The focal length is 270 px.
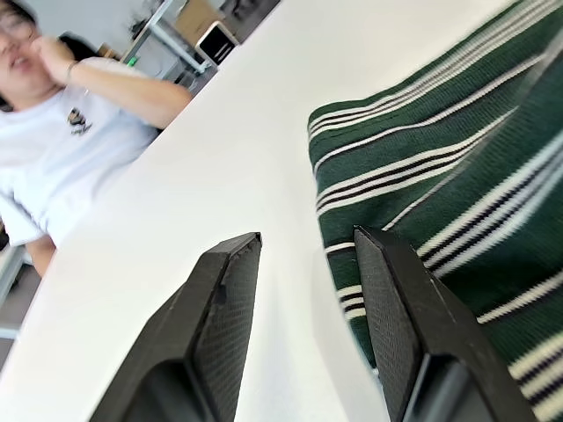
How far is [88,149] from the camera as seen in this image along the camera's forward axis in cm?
65.3

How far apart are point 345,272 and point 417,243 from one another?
0.089 ft

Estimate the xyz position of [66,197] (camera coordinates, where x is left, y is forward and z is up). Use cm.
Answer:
(56.2, 65.8, 7.0)

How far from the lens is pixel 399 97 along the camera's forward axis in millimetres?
130

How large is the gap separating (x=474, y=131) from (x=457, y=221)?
0.148 ft

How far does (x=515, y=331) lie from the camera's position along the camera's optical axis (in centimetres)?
6.5

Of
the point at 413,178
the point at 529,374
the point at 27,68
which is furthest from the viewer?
the point at 27,68

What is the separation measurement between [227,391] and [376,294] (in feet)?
0.150

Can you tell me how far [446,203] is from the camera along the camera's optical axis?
3.25 inches

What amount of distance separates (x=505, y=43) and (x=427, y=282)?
11.4 centimetres

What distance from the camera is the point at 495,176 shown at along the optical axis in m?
0.074

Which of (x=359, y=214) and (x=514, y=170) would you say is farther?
(x=359, y=214)

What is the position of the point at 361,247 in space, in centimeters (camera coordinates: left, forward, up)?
(-2.3, 9.0, -0.7)

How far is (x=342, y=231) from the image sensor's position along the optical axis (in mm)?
105

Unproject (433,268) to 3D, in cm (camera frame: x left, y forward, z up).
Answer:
(-4.2, 8.0, -1.3)

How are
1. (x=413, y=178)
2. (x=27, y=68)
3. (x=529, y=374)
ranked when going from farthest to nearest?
1. (x=27, y=68)
2. (x=413, y=178)
3. (x=529, y=374)

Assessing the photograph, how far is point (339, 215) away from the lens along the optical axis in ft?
0.356

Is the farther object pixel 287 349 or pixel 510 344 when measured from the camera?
pixel 287 349

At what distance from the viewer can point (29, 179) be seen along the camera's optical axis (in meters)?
0.642

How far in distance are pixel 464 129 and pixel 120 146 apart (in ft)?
2.522

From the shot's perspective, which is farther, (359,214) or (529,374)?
(359,214)

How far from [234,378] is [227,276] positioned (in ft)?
0.090

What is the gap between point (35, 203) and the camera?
0.658 meters
